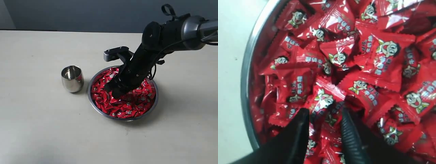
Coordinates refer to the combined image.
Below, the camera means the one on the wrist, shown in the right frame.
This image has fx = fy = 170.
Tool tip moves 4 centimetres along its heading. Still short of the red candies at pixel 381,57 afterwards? No.
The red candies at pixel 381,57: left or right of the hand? Right.
